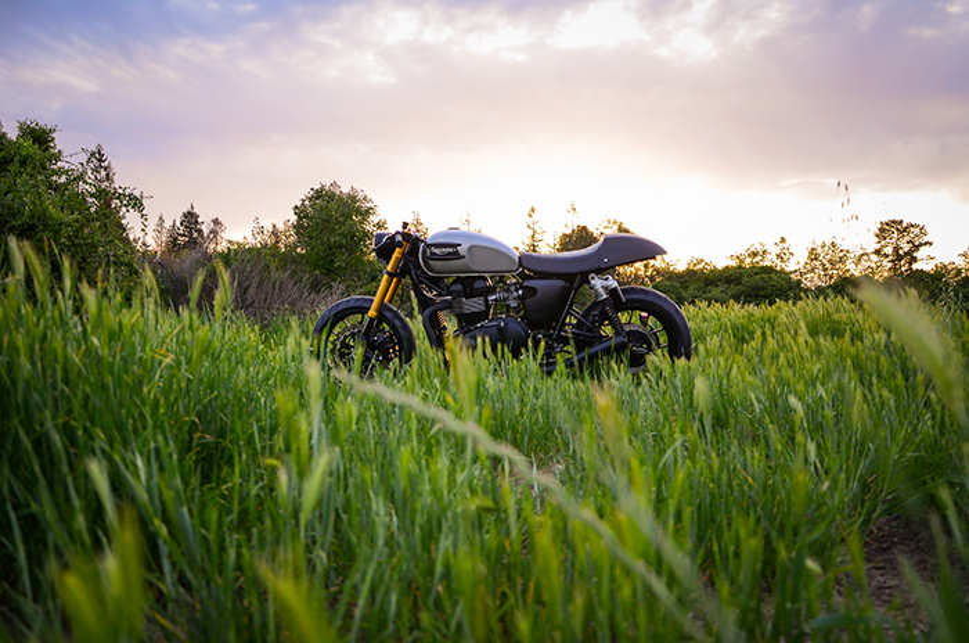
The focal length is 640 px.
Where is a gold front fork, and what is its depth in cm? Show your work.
Pixel: (389, 282)
Endpoints: (373, 319), (406, 239)
Size in pixels = sqrt((406 - 373)**2 + (319 - 239)**2) = 87 px
True size ~ 48.3 cm
Depth = focal length * true size / size in pixels = 640 * 48.3 / 87 = 355.3 cm
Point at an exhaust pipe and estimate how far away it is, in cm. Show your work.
Pixel: (593, 354)
Endpoints: (546, 372), (627, 340)
Size in pixels = sqrt((627 - 546)**2 + (372 - 340)**2) = 87 px
True size ~ 45.0 cm
Depth = focal length * true size / size in pixels = 640 * 45.0 / 87 = 331.0 cm
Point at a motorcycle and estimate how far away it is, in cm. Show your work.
Pixel: (504, 304)
Endpoints: (324, 312), (673, 304)
Size in pixels = sqrt((673 - 324)**2 + (312 - 304)**2) = 349 px
True size ~ 189.0 cm
Depth = focal length * true size / size in pixels = 640 * 189.0 / 349 = 346.6 cm
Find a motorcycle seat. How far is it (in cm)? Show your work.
Pixel: (593, 255)
Endpoints: (522, 266), (660, 247)
Size in pixels = sqrt((660 - 522)**2 + (266 - 247)**2) = 139 px
True size ~ 74.7 cm
Depth = focal length * true size / size in pixels = 640 * 74.7 / 139 = 343.9 cm
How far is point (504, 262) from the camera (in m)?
3.452
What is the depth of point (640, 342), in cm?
340.4
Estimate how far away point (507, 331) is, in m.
3.411
